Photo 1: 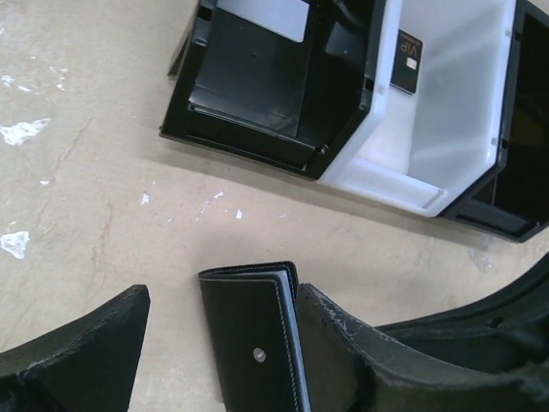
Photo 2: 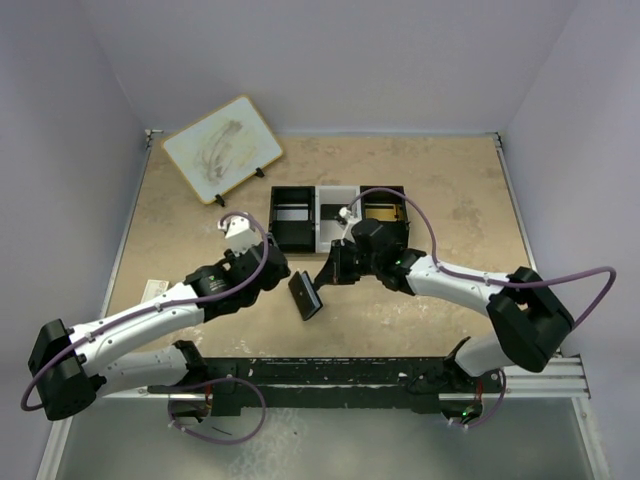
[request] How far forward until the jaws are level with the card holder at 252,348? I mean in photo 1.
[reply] 2.4 cm
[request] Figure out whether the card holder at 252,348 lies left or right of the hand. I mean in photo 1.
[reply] Right
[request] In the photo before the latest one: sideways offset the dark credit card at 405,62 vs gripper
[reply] 16.3 cm right
